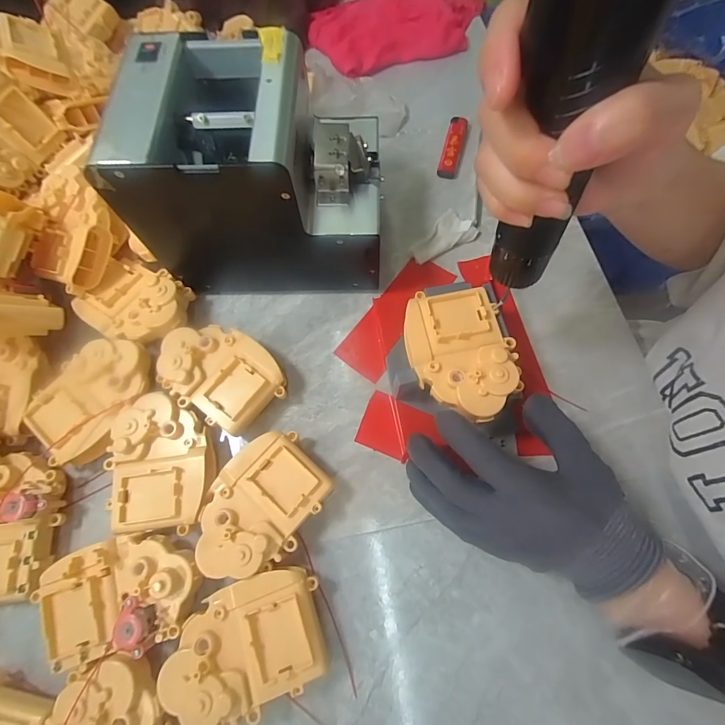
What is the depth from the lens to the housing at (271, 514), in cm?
27.5
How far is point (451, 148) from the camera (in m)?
0.398
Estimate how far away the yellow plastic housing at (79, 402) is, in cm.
29.9
